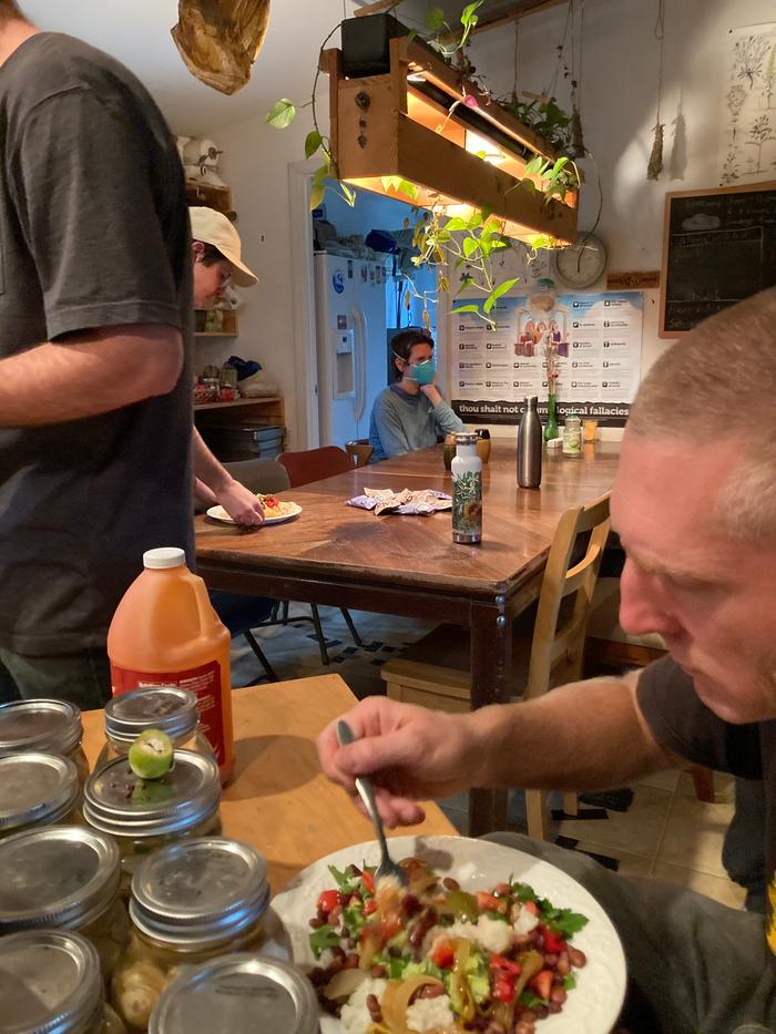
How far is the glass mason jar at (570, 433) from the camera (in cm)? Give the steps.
Endpoints: (572, 414), (571, 457)
Physical size ~ 20.3 cm
Apparent size = sqrt((572 - 571)**2 + (457 - 414)**2) = 43 px
Focal length ~ 800 px
Depth = focal length * physical size / apparent size = 800 * 20.3 / 43 = 377.7 cm
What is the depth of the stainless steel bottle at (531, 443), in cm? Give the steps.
Endpoints: (531, 396), (528, 489)
Physical size ~ 34.6 cm
Apparent size = sqrt((531 - 528)**2 + (489 - 396)**2) = 93 px
Depth = focal length * physical size / apparent size = 800 * 34.6 / 93 = 297.6 cm
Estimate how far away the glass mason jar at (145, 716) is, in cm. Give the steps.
Endpoints: (94, 767), (215, 757)
Physical size ~ 11.2 cm
Apparent size = sqrt((215 - 94)**2 + (767 - 757)**2) = 121 px
Depth = focal length * physical size / apparent size = 800 * 11.2 / 121 = 74.0 cm
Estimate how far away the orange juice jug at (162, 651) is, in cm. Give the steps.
Endpoints: (156, 549), (226, 781)
Physical size ~ 26.4 cm
Apparent size = sqrt((226 - 156)**2 + (781 - 549)**2) = 242 px
Depth = focal length * physical size / apparent size = 800 * 26.4 / 242 = 87.3 cm
